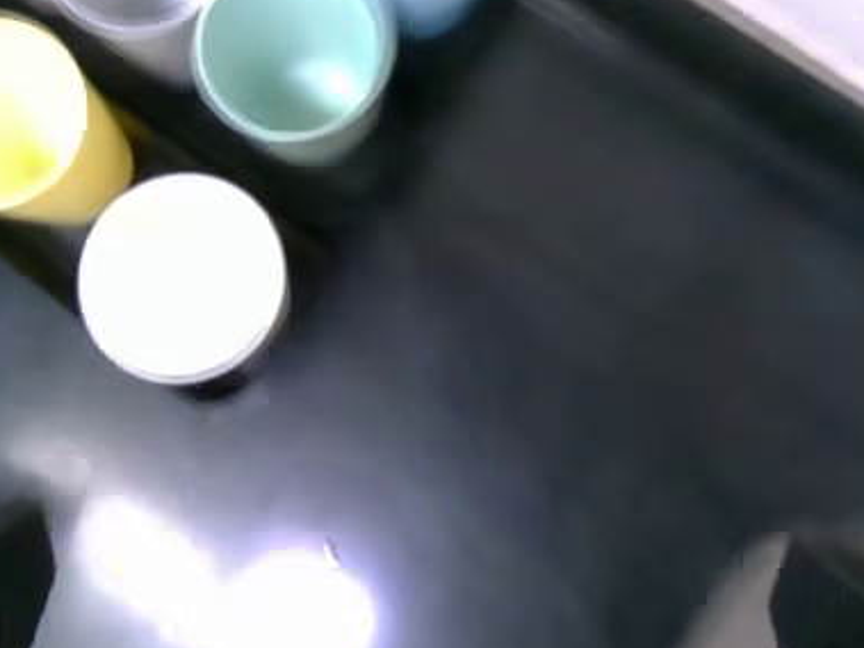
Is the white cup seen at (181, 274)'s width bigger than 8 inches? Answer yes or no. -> no
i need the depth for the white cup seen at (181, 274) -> Depth: 0.297 metres.
